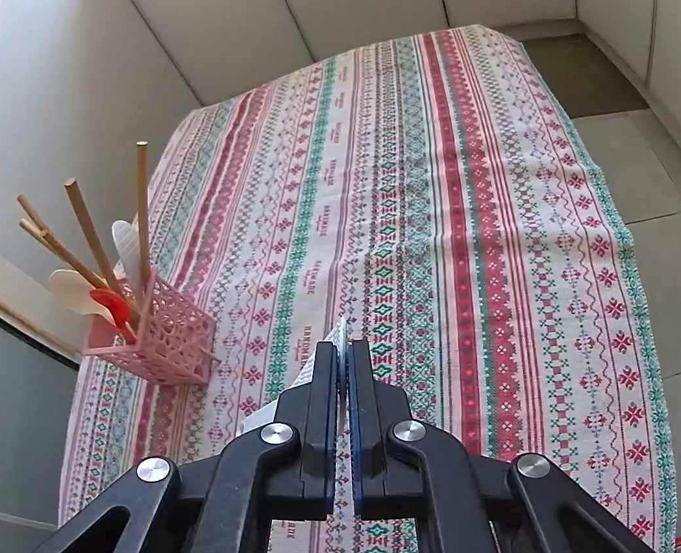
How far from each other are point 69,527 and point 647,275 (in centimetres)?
76.9

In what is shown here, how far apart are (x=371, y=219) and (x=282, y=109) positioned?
27.7cm

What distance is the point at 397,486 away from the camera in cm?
7.2

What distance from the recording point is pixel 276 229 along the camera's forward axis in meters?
0.437

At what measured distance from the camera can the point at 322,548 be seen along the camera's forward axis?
252 millimetres

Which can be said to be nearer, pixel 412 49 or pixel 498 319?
pixel 498 319

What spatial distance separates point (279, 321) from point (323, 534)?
19.4 cm

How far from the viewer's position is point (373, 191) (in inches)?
16.23

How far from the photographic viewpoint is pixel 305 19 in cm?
92.1

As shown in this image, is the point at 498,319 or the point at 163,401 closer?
the point at 498,319

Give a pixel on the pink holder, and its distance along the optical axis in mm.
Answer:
(161,340), 304 mm

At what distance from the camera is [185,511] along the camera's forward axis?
0.215 ft

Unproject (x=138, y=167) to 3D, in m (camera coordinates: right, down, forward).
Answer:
(-0.147, -0.077, 0.254)

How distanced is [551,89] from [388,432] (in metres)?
1.051

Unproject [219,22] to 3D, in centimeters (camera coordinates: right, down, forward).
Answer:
(-34.4, -70.6, 91.3)

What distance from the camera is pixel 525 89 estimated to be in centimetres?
41.2

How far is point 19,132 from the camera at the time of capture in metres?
0.530

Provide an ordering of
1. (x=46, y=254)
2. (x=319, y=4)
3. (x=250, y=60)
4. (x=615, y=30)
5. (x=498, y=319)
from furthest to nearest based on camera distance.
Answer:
1. (x=250, y=60)
2. (x=319, y=4)
3. (x=615, y=30)
4. (x=46, y=254)
5. (x=498, y=319)

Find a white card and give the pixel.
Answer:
(262, 417)
